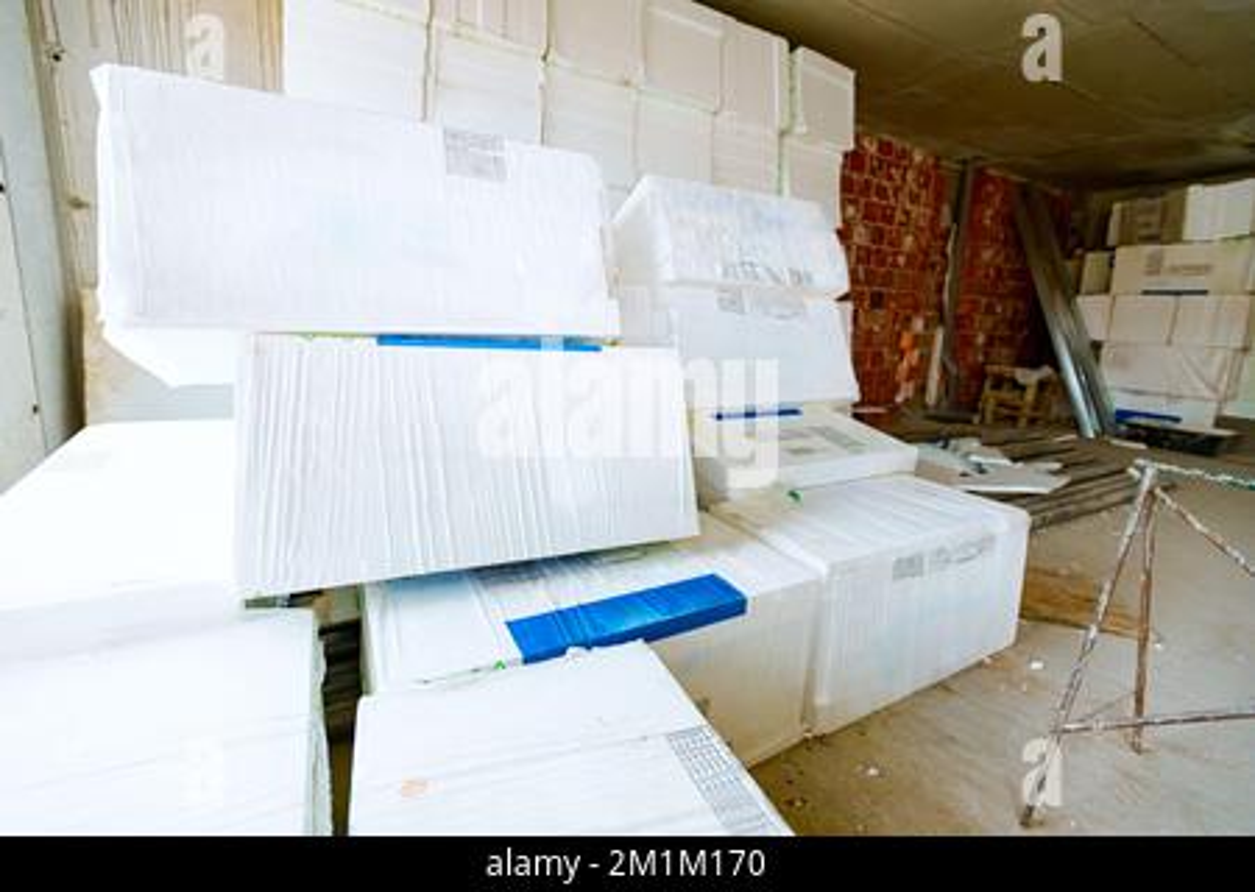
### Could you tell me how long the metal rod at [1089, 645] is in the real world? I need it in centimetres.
Around 82.0 cm

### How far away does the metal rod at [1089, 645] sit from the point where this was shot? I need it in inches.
Around 60.2 in

